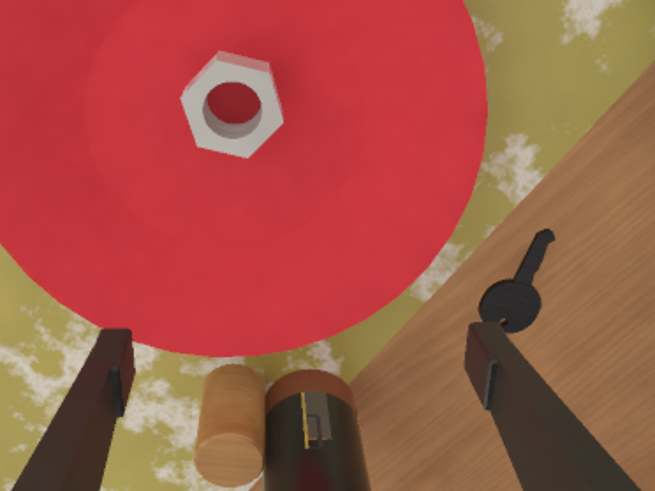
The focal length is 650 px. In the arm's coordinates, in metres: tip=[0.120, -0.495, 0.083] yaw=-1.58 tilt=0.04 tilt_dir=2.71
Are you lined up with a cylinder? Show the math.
Cylinder: pixel (231, 426)
Spot straight below the gripper: (286, 180)
Error right in the picture ≈ -0.023 m
Error up in the picture ≈ -0.090 m
Picture right, in the arm's axes = (cos(yaw), sin(yaw)) = (cos(-1.58), sin(-1.58)) = (-0.009, -1.000)
Picture up, in the arm's axes = (-sin(yaw), cos(yaw)) = (1.000, -0.009)
Move = error right * picture right + error up * picture up = -0.023 * (-0.009, -1.000) + (-0.090) * (1.000, -0.009) = (-0.090, 0.024) m
New position = tip + move = (0.120, -0.495) + (-0.090, 0.024) = (0.030, -0.471) m
Length of the move = sqrt((-0.090)^2 + 0.024^2) = 0.093 m
Lined up (within 0.02 m)? 0.093 >= 0.02, so no
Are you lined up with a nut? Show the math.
Nut: pixel (222, 131)
Spot straight below the gripper: (286, 180)
Error right in the picture ≈ -0.024 m
Error up in the picture ≈ 0.024 m
Picture right, in the arm's axes = (cos(yaw), sin(yaw)) = (cos(-1.58), sin(-1.58)) = (-0.009, -1.000)
Picture up, in the arm's axes = (-sin(yaw), cos(yaw)) = (1.000, -0.009)
Move = error right * picture right + error up * picture up = -0.024 * (-0.009, -1.000) + 0.024 * (1.000, -0.009) = (0.024, 0.024) m
New position = tip + move = (0.120, -0.495) + (0.024, 0.024) = (0.144, -0.471) m
Length of the move = sqrt(0.024^2 + 0.024^2) = 0.034 m
Lined up (within 0.02 m)? 0.034 >= 0.02, so no
